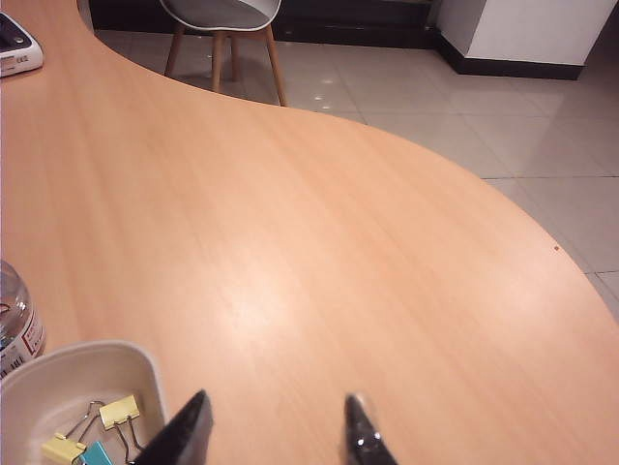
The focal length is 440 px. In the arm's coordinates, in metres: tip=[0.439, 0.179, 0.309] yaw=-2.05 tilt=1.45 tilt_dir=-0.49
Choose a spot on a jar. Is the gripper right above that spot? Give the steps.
Jar: pixel (22, 331)
Going straight down, the gripper lands: below the image
Gap right in the image ≈ -0.202 m
Gap up in the image ≈ 0.162 m
Image right, in the arm's axes = (cos(yaw), sin(yaw)) = (cos(-2.05), sin(-2.05)) = (-0.461, -0.887)
Image up, in the arm's axes = (-sin(yaw), cos(yaw)) = (0.887, -0.461)
Move = gap right × image right + gap up × image up = -0.202 × (-0.461, -0.887) + 0.162 × (0.887, -0.461) = (0.237, 0.104) m
Target = tip + move = (0.439, 0.179) + (0.237, 0.104) = (0.676, 0.283) m
Length of the move = √(0.237² + 0.104²) = 0.259 m
Lined up (within 0.02 m)? 0.259 ≥ 0.02, so no
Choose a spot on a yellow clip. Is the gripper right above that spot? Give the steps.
Yellow clip: pixel (114, 412)
Going straight down, the gripper lands: below the image
Gap right in the image ≈ -0.121 m
Gap up in the image ≈ 0.121 m
Image right, in the arm's axes = (cos(yaw), sin(yaw)) = (cos(-2.05), sin(-2.05)) = (-0.461, -0.887)
Image up, in the arm's axes = (-sin(yaw), cos(yaw)) = (0.887, -0.461)
Move = gap right × image right + gap up × image up = -0.121 × (-0.461, -0.887) + 0.121 × (0.887, -0.461) = (0.163, 0.052) m
Target = tip + move = (0.439, 0.179) + (0.163, 0.052) = (0.602, 0.231) m
Length of the move = √(0.163² + 0.052²) = 0.171 m
Lined up (within 0.02 m)? 0.171 ≥ 0.02, so no
